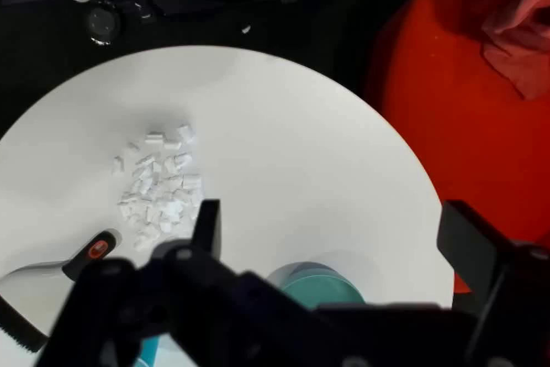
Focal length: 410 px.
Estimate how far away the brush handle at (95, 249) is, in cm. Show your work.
Real size ≈ 10.7 cm
Edge pixels: (67, 276), (112, 234)
Size in pixels = √((112 − 67)² + (276 − 234)²) = 62 px
Depth = focal length × real size ÷ size in pixels = 410 × 10.7 ÷ 62 = 70.8 cm
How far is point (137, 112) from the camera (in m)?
0.669
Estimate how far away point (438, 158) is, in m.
1.059
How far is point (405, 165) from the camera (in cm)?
69.0
